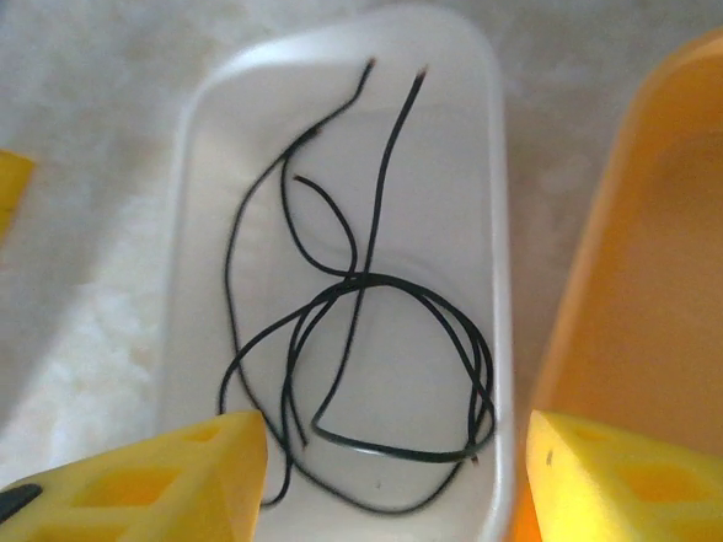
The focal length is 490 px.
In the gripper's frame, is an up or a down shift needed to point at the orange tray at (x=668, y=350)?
You'd move down.
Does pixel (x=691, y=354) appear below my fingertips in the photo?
No.
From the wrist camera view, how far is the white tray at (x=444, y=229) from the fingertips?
I estimate 17.2 centimetres.
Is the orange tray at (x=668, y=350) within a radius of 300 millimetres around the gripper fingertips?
yes
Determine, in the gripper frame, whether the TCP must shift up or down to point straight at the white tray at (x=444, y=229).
Go down.
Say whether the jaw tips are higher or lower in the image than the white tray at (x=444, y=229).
In the image, the jaw tips appear lower than the white tray at (x=444, y=229).
